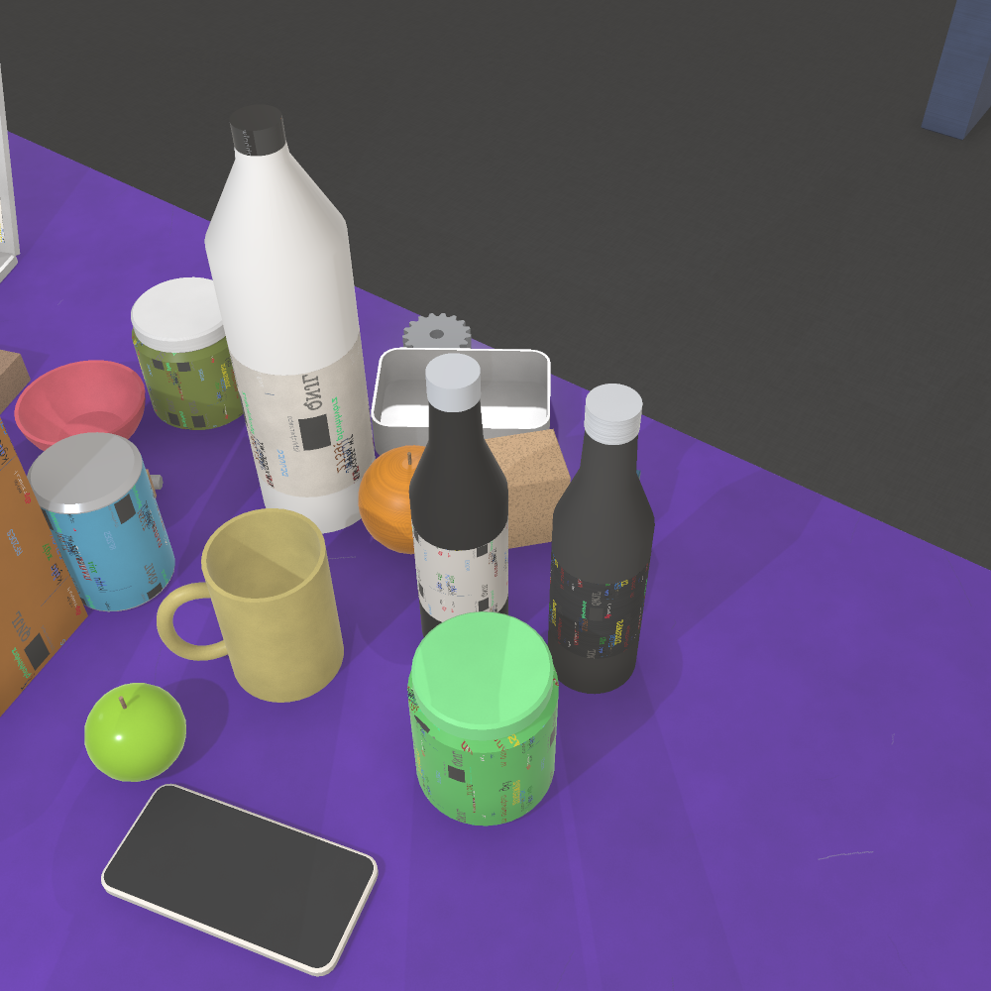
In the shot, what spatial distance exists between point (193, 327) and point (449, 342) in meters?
0.22

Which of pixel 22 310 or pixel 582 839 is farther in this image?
pixel 22 310

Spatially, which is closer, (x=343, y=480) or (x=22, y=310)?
(x=343, y=480)

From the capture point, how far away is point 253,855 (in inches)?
26.44

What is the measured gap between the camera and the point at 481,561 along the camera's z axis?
2.302ft

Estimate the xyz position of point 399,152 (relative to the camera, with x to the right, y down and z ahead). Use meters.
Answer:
(-0.200, -0.719, 2.404)

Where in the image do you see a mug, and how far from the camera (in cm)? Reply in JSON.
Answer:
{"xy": [272, 630], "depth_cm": 69.6}

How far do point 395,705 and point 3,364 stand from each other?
1.511 feet

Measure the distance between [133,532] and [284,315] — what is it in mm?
183

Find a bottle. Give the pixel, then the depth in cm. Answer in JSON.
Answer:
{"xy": [458, 501], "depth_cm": 66.6}

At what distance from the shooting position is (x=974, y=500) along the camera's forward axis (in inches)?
67.33

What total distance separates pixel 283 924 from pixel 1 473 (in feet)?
1.01

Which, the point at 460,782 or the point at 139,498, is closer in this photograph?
the point at 460,782

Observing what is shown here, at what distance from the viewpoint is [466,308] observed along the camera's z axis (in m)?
2.04

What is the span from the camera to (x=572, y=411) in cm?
94.2

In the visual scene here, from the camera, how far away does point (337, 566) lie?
0.83 m

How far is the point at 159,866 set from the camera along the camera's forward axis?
0.67 metres

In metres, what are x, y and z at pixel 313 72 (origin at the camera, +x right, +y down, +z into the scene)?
(-0.419, -0.974, 2.645)

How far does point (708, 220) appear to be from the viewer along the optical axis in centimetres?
222.0
